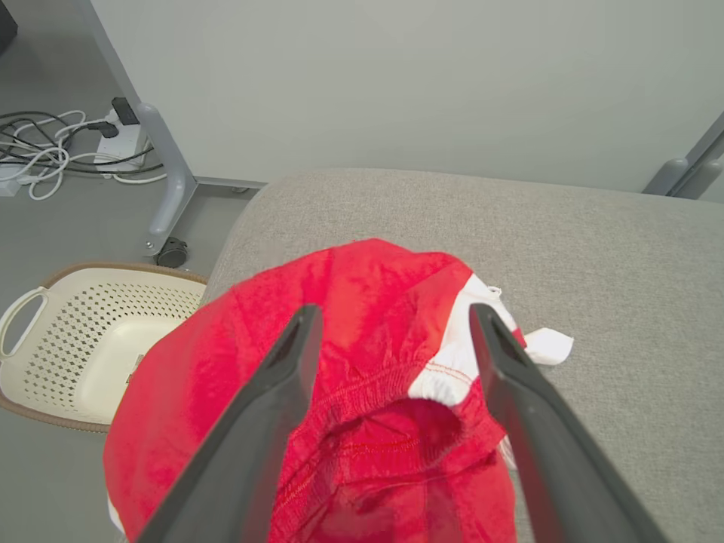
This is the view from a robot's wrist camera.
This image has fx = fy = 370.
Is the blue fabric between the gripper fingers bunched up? The bunched fabric there is red and white, not blue.
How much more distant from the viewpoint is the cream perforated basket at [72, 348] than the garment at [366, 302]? 408 millimeters
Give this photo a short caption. Gripper over a crumpled red garment
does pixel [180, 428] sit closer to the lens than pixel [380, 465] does no
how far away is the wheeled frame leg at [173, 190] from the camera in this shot 774 millimeters
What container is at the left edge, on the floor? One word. Basket
